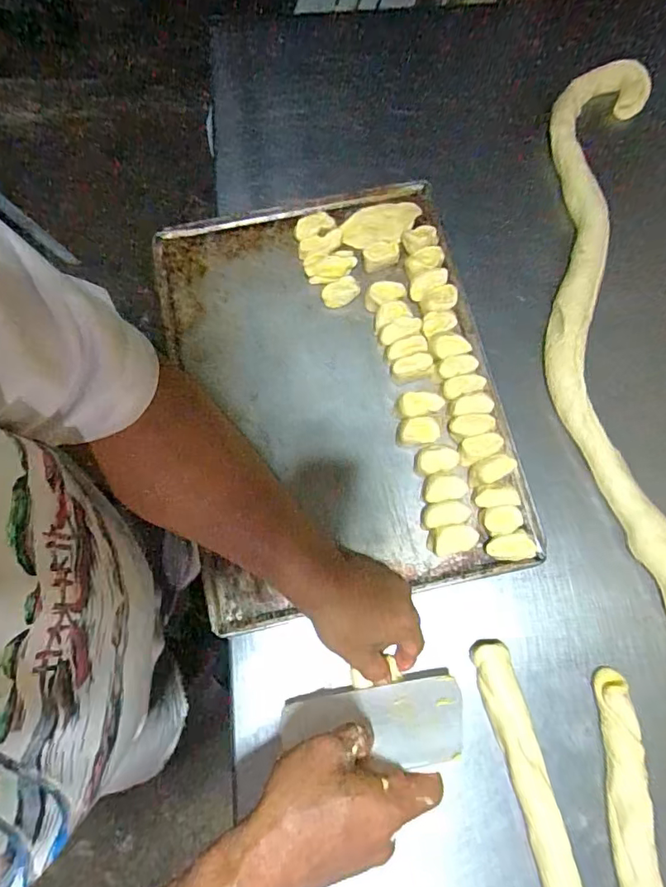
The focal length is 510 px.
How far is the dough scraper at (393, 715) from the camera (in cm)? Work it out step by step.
Opposite edges: (280, 746), (462, 713)
True size ≈ 14.8 cm
Size in pixels = √((462 - 280)² + (746 - 713)²) = 185 px
Distance from the camera = focal length × true size / size in pixels = 510 × 14.8 / 185 = 40.8 cm
